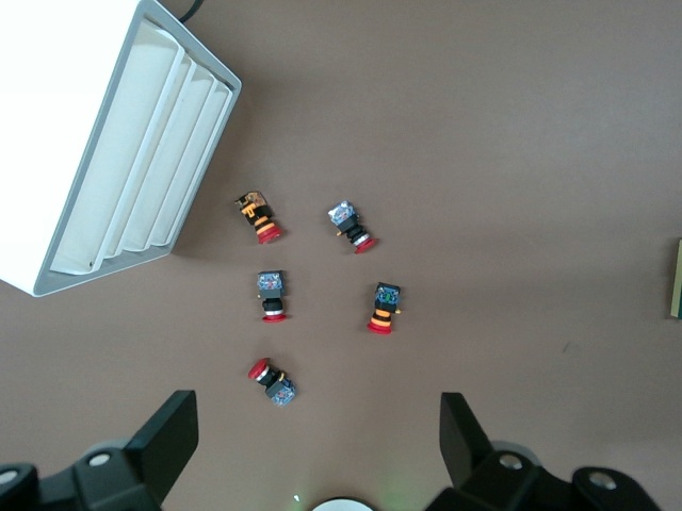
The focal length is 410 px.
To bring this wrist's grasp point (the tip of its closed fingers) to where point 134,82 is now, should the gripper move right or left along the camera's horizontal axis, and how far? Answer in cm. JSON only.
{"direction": "left", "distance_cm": 18.4}

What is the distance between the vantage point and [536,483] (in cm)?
9.9

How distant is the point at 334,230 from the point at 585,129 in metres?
0.40

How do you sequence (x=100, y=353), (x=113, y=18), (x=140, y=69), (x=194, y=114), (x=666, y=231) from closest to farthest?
(x=113, y=18) → (x=140, y=69) → (x=194, y=114) → (x=666, y=231) → (x=100, y=353)

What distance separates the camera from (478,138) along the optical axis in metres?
0.61

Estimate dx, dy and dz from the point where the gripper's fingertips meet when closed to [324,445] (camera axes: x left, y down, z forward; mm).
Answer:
(24, 254, 537)

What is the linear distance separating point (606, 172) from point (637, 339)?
272 millimetres

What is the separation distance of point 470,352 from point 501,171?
0.29 meters

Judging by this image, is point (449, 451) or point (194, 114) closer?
point (449, 451)

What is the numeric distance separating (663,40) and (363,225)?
1.644 feet

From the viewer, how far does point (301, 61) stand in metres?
0.60

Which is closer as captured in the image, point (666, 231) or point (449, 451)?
point (449, 451)

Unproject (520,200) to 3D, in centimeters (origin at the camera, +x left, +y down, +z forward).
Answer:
(-26.9, -9.1, 62.8)

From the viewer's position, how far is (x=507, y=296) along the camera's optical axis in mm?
652

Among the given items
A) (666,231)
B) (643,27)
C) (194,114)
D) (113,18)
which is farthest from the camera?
(666,231)

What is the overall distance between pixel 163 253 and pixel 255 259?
0.14m

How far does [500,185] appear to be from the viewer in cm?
62.5

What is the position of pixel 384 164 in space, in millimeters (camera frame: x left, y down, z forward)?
(-60, -145, 625)

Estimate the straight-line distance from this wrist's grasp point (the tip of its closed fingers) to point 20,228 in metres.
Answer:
0.35

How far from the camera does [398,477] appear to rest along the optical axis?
706 millimetres

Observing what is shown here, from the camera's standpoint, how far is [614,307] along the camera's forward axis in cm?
65.0

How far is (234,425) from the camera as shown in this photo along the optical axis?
0.70 meters

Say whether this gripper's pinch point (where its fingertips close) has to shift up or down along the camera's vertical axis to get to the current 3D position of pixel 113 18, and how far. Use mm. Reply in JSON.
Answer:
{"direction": "up", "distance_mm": 259}

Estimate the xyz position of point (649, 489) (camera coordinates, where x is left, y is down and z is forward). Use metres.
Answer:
(-0.518, 0.389, 0.697)

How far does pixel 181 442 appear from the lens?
13.8 cm

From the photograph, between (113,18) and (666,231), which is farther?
(666,231)

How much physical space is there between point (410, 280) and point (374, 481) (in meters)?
0.36
